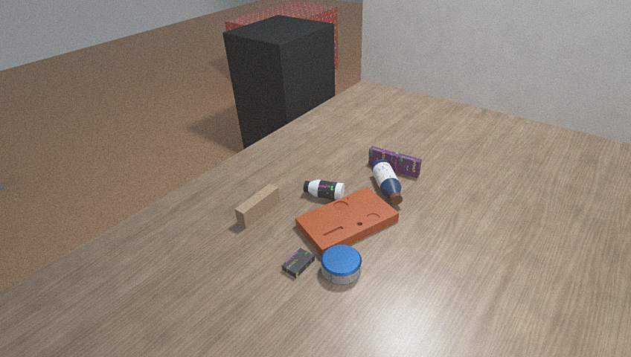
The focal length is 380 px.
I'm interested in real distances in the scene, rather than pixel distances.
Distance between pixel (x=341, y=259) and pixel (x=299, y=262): 9 centimeters
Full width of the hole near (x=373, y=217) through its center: 3 centimeters
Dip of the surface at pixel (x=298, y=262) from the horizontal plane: 0°
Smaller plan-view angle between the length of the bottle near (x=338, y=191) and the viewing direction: 70°
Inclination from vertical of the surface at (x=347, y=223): 90°
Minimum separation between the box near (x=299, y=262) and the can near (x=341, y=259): 2 centimeters
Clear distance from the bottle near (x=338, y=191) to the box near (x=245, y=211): 7 centimeters
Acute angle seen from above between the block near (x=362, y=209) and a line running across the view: 31°
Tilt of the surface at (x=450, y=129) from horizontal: 0°
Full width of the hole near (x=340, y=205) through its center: 4 centimeters
